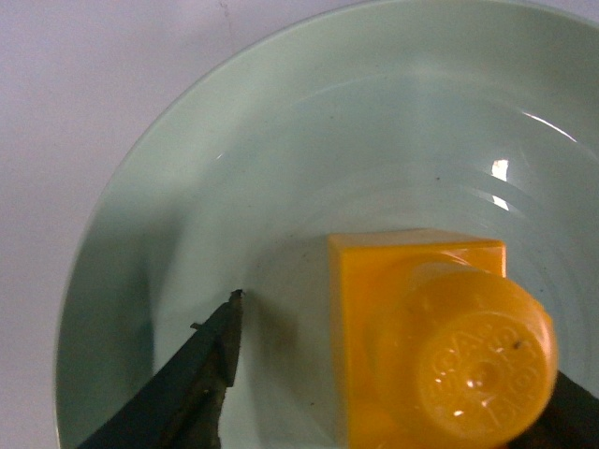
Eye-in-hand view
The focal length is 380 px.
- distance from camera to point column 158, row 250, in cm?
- 9.9 cm.
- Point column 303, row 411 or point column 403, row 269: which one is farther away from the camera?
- Point column 303, row 411.
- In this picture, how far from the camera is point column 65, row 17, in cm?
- 10.5 cm.
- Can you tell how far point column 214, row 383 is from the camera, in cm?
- 8.0 cm.
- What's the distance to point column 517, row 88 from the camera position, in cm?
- 9.9 cm.
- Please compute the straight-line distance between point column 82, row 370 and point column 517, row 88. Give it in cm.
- 13.1 cm.
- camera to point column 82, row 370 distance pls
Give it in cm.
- 9.0 cm.
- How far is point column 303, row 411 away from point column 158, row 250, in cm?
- 6.0 cm.
